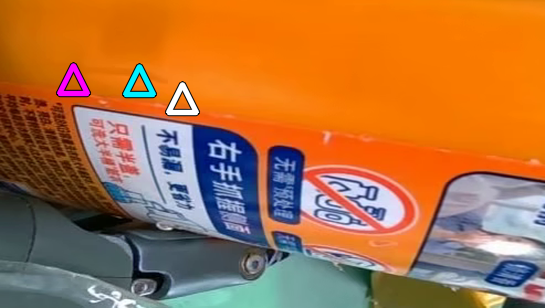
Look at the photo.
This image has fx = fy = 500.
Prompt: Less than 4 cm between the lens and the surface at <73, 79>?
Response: No

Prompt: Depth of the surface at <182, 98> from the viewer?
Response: About 8.1 cm

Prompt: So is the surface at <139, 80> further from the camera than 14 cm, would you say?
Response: No

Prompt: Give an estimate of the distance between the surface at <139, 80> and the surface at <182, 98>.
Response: About 0.8 cm

